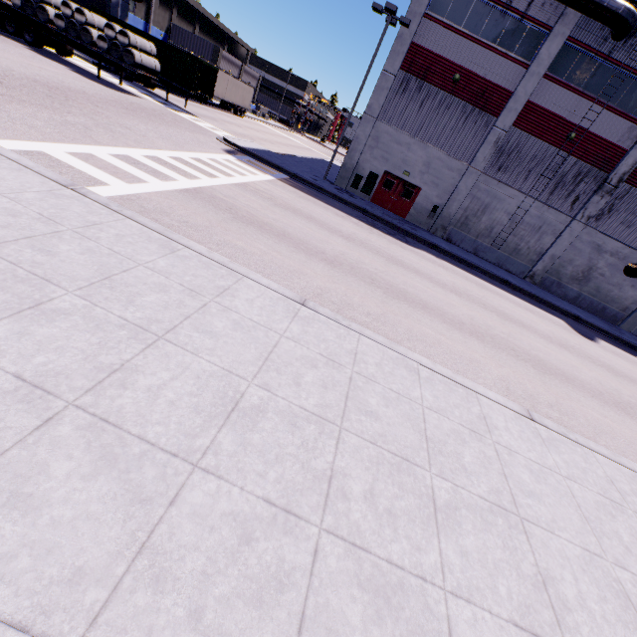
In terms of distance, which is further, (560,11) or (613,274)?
(613,274)

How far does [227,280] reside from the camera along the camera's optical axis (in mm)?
5781

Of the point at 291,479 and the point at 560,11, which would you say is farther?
the point at 560,11

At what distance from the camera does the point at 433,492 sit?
147 inches

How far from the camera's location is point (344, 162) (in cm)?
2316

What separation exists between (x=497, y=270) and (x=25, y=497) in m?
24.9

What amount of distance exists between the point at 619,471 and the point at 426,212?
20789mm

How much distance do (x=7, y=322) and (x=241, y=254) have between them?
4.80 m

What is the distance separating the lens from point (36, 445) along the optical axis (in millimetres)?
2488

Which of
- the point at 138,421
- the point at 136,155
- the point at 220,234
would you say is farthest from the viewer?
the point at 136,155

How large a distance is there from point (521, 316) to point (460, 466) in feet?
42.2

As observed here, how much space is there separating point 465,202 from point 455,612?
2466 cm

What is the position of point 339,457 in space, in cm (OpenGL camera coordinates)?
(24, -157, -359)

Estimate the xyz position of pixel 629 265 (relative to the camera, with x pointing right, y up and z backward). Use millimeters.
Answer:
(21667, 3709, -22188)

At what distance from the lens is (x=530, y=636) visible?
2846 millimetres

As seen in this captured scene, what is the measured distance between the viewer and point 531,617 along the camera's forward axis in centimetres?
299

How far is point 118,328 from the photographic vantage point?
3795 mm

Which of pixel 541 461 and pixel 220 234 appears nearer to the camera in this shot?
pixel 541 461

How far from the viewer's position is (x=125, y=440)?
9.16 ft

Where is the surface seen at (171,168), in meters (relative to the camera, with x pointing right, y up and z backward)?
(-5.05, 5.15, -10.95)

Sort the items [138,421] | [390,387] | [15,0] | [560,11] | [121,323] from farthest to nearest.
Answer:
[15,0]
[560,11]
[390,387]
[121,323]
[138,421]

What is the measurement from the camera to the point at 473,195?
2253cm

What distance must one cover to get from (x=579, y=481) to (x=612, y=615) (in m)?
2.18
